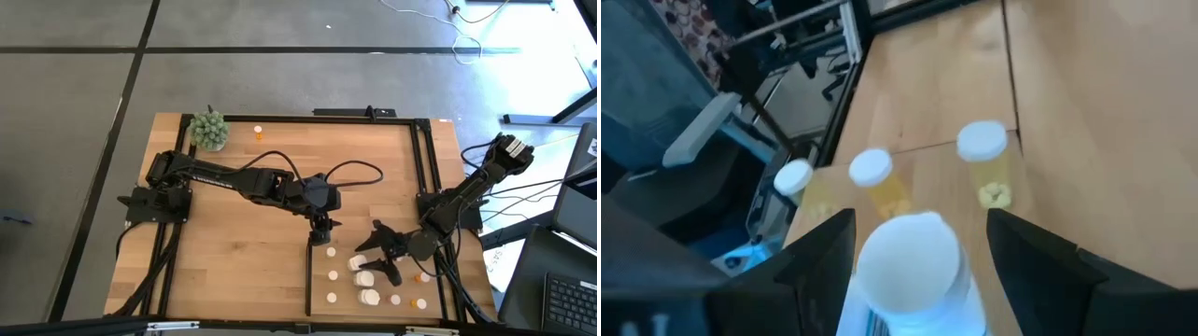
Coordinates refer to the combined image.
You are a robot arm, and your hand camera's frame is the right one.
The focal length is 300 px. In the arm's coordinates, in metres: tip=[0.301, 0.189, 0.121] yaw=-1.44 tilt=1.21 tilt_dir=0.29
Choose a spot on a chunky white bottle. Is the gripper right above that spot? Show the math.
Chunky white bottle: pixel (909, 257)
Where the gripper would land: (932, 223)
Gap right in the image ~ -0.010 m
Gap up in the image ~ -0.012 m
Image right, in the arm's axes = (cos(yaw), sin(yaw)) = (cos(-1.44), sin(-1.44)) = (0.130, -0.991)
Image up, in the arm's axes = (-sin(yaw), cos(yaw)) = (0.991, 0.130)
Move = gap right * image right + gap up * image up = -0.010 * (0.130, -0.991) + (-0.012) * (0.991, 0.130) = (-0.013, 0.008) m
Goal = tip + move = (0.301, 0.189) + (-0.013, 0.008) = (0.288, 0.197) m
Length of the move = sqrt((-0.013)**2 + 0.008**2) = 0.015 m
Lined up (within 0.02 m)? 0.015 < 0.02, so yes
